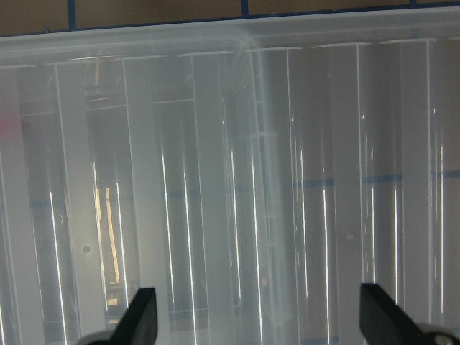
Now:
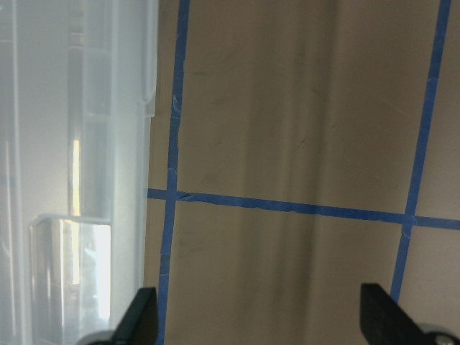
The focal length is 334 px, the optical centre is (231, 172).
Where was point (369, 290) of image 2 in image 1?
on the gripper
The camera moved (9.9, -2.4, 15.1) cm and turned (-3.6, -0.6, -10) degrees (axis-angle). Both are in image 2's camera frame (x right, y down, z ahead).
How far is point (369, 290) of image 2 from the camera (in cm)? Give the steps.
In image 1: it moves with the camera, so can't triangulate
Estimated depth ~ 13.6 cm
